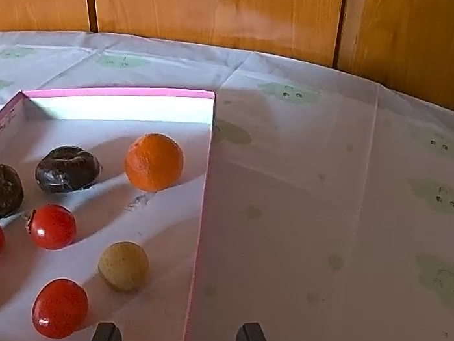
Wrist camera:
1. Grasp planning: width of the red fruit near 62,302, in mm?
Roughly 27 mm.
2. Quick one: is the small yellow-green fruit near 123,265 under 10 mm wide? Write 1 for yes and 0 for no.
0
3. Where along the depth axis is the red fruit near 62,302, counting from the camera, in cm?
Estimated at 18.7 cm.
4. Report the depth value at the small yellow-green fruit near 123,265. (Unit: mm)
It's 205 mm away.
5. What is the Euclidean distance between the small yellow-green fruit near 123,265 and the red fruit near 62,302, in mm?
38 mm
